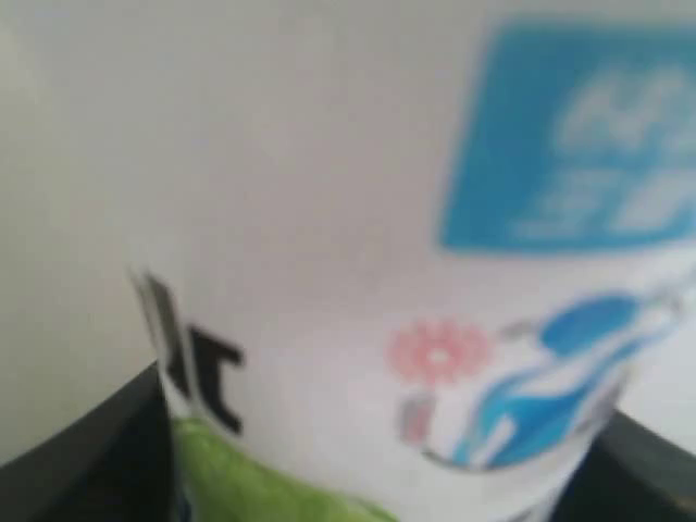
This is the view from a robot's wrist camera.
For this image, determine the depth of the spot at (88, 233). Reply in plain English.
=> Close to 7.4 inches.
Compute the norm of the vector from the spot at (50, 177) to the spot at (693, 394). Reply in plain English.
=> Straight line: 9.7 inches.
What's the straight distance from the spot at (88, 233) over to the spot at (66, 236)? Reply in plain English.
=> Just about 0.3 inches.
